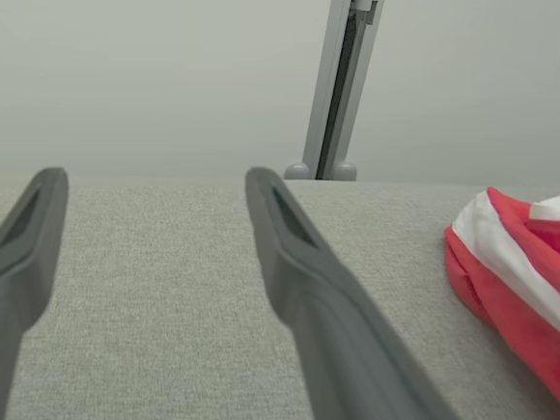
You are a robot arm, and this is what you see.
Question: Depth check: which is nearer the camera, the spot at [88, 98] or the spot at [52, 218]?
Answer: the spot at [52, 218]

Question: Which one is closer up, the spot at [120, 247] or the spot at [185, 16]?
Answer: the spot at [120, 247]

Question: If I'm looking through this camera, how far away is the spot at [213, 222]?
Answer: 390 millimeters

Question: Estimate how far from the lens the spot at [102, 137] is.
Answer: 702 millimeters

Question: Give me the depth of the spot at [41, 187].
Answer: 88 millimeters

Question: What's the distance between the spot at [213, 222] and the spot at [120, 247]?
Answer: 84 millimeters

